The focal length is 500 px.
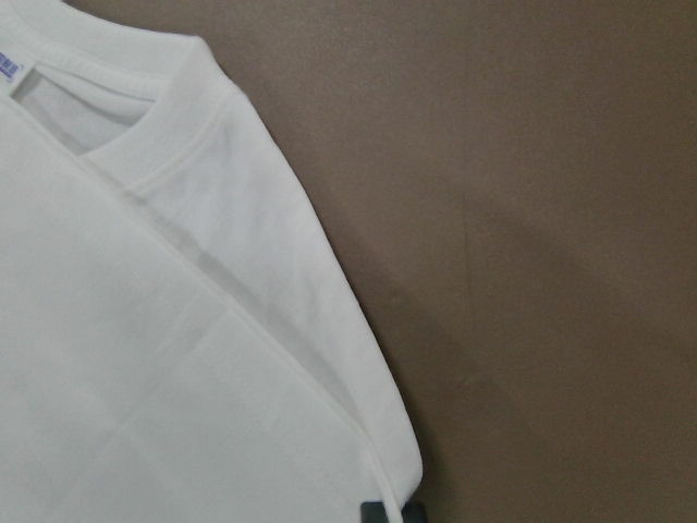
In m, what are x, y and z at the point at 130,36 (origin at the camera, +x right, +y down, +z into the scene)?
(-0.087, -0.088, 0.198)

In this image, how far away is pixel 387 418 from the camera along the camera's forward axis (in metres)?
0.163

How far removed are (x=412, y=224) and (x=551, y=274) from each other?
0.048 meters

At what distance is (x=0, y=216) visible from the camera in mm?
209

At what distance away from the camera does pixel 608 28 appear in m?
0.164

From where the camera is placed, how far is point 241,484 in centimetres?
17.6

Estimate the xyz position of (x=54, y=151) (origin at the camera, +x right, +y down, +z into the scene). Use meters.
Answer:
(-0.120, -0.044, 0.205)

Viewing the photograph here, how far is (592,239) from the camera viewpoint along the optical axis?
0.526 feet

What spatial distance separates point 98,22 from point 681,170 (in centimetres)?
21.9

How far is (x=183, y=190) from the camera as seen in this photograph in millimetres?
194

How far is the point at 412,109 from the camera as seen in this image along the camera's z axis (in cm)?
17.6

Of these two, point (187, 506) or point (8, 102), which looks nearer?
point (187, 506)

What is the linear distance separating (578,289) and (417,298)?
5.1 centimetres

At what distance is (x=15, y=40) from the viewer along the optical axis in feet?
0.695

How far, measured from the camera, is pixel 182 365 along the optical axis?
184 mm

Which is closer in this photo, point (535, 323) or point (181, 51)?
point (535, 323)

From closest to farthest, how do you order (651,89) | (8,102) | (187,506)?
1. (651,89)
2. (187,506)
3. (8,102)

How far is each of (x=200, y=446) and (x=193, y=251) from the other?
0.234ft

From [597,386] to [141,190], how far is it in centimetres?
17.7

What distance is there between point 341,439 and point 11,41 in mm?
212

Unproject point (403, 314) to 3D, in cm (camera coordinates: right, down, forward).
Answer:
(1.8, 1.9, 17.2)

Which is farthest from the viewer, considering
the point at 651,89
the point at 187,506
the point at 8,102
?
the point at 8,102
